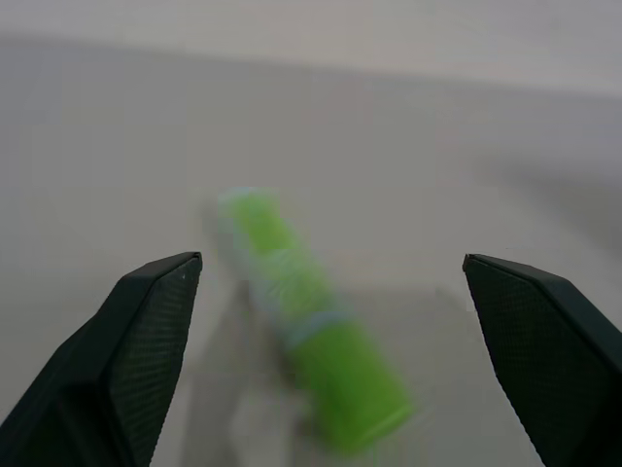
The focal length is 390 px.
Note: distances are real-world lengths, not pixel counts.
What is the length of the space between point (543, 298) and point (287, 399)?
6.6 cm

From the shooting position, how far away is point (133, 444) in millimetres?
64

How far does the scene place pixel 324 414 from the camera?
0.10 metres

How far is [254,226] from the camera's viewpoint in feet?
0.45

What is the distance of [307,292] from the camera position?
11.8cm

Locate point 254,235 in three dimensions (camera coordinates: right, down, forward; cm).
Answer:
(-1.9, 0.0, 13.3)

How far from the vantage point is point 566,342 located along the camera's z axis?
6.5 centimetres

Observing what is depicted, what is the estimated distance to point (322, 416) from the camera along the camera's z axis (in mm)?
99

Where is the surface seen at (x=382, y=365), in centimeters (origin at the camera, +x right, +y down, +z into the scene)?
(2.0, 3.5, 10.4)

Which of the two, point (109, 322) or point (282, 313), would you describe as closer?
point (109, 322)

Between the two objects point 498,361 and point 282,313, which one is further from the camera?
point 282,313

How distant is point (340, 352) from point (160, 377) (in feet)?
0.16

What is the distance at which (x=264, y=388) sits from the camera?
0.337ft

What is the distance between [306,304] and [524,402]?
6.1cm

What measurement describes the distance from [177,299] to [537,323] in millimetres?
74

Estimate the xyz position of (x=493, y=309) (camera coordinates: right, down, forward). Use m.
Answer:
(0.043, 0.017, 0.089)

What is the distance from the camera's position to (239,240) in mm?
133

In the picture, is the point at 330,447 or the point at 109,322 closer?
the point at 109,322

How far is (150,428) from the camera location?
0.07 meters

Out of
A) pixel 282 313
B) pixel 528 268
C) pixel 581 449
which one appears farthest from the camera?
pixel 282 313

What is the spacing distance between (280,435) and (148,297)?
0.170ft

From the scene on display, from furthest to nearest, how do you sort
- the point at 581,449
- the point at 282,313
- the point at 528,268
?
the point at 282,313 → the point at 528,268 → the point at 581,449

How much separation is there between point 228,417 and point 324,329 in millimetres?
34
